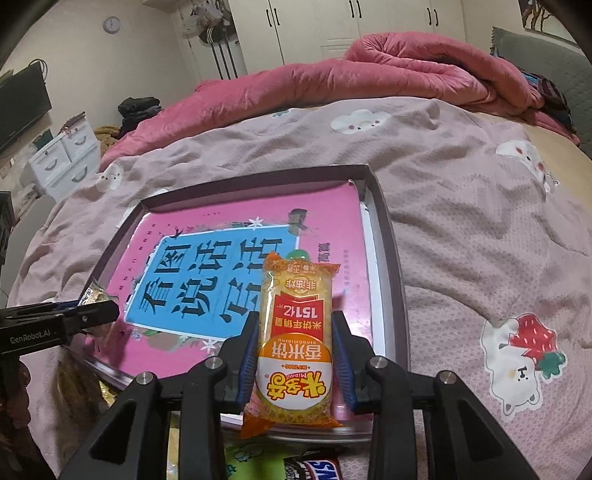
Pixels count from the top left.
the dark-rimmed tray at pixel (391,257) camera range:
148 mm
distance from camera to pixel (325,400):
86 mm
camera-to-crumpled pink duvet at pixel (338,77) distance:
507 mm
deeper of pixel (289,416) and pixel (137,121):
Pixel (137,121)
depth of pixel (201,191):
267 mm
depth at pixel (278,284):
122 mm
